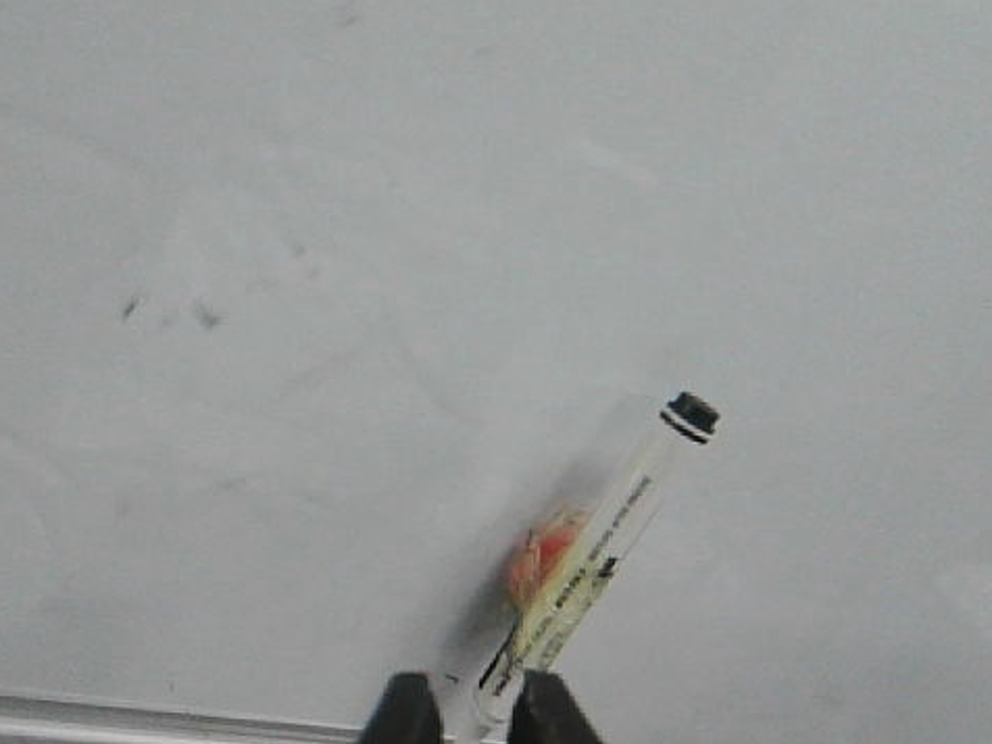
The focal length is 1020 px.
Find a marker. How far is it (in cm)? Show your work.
Position in the image: (588, 547)
Edge pixels: (524, 547), (597, 599)
Apparent size = √((597 − 524)² + (599 − 547)²) = 90 px
Actual size ≈ 2.7 cm
Depth = focal length × actual size / apparent size = 1020 × 2.7 / 90 = 30.6 cm
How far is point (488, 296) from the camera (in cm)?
26.2
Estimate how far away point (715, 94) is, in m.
0.25
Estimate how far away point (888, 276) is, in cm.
29.4
